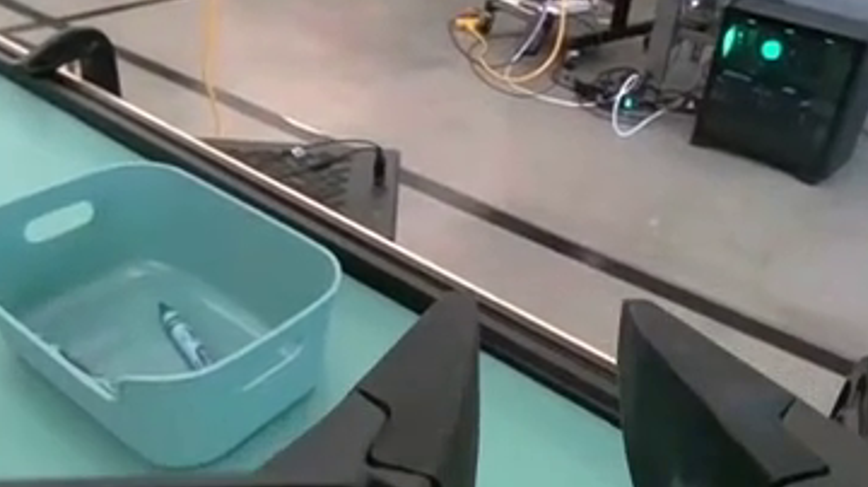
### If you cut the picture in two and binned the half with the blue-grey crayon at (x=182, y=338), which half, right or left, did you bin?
left

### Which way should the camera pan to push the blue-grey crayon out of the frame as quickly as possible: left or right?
right

